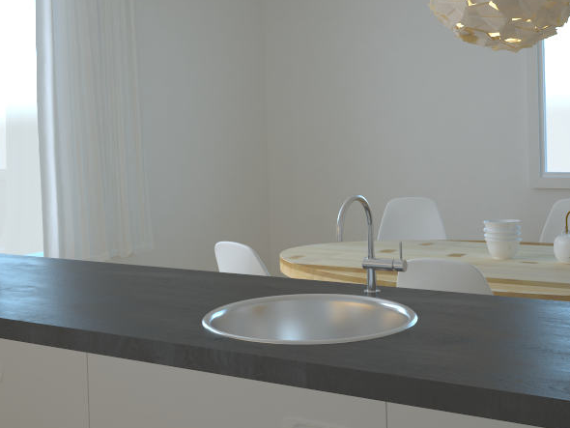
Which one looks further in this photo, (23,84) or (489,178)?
(489,178)

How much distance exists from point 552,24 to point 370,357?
2.28 m

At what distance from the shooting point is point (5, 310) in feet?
5.81

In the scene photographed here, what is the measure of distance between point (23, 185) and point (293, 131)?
2.16 m

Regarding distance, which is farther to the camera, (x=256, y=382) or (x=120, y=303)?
(x=120, y=303)

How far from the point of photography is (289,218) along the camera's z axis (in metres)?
6.06

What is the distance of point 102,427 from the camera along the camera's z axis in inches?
62.2

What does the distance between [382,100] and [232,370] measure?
4.35m

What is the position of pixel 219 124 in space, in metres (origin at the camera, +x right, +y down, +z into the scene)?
(-0.43, -0.59, 5.60)

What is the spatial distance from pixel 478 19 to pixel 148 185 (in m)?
2.46

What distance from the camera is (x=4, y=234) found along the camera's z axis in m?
4.28

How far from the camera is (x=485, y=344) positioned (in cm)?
141

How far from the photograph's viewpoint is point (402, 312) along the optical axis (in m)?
1.68

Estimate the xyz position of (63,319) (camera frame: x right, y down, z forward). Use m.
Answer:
(-0.43, 0.20, 1.68)

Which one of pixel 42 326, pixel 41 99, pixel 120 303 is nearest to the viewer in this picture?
pixel 42 326

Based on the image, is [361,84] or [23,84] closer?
[23,84]

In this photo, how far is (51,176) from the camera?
431 centimetres

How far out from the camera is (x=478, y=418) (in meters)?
1.19

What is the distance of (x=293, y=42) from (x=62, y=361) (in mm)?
4539

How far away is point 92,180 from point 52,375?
9.68 feet

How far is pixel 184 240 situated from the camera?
534 cm

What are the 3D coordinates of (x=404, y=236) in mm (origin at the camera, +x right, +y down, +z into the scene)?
(645, 118, 4653)

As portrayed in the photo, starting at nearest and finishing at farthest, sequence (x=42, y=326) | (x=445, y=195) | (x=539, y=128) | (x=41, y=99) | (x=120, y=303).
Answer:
1. (x=42, y=326)
2. (x=120, y=303)
3. (x=41, y=99)
4. (x=539, y=128)
5. (x=445, y=195)
